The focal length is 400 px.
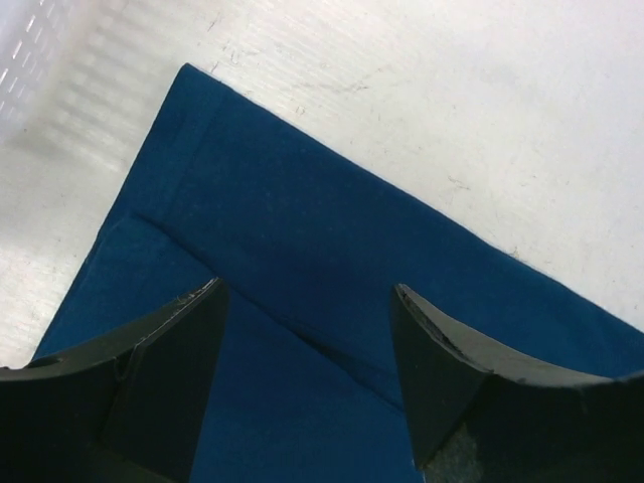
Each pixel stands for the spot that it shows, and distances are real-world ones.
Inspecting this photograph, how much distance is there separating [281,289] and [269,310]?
14mm

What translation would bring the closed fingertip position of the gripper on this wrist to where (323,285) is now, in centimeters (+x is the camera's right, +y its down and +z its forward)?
(0.7, 0.5, 7.8)

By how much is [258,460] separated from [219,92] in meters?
0.20

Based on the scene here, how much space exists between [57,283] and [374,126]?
0.19 metres

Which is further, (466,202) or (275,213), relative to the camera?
(466,202)

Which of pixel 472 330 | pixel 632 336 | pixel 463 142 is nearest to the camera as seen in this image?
pixel 472 330

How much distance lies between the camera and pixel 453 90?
241mm

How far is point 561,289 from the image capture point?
26.2cm

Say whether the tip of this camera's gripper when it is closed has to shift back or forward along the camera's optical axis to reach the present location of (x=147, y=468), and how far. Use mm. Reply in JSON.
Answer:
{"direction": "back", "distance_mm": 64}

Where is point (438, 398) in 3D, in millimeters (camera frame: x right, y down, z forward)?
(26, 34, 88)

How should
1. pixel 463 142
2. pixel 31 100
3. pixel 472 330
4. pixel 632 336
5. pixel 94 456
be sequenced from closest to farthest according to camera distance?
1. pixel 94 456
2. pixel 472 330
3. pixel 31 100
4. pixel 463 142
5. pixel 632 336

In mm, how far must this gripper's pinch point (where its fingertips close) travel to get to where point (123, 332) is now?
70

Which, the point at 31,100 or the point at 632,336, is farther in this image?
the point at 632,336

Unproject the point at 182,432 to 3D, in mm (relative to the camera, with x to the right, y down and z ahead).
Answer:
(-37, 50, 106)

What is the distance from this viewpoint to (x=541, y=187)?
0.846ft

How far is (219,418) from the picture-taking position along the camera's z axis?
0.22m

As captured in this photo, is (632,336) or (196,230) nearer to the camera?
(196,230)

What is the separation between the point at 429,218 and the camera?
0.24 metres

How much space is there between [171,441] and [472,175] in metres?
0.22

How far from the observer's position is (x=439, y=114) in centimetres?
24.0

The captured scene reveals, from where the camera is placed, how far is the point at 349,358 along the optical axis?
9.13 inches

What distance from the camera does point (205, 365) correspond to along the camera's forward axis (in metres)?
0.13

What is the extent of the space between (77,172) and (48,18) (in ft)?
0.25

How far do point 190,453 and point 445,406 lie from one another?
76 millimetres

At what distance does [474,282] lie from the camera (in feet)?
0.81

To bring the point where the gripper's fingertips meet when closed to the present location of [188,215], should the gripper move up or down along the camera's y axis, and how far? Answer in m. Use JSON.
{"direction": "up", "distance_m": 0.033}

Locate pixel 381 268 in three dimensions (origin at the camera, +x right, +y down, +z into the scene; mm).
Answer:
(36, 13, 233)
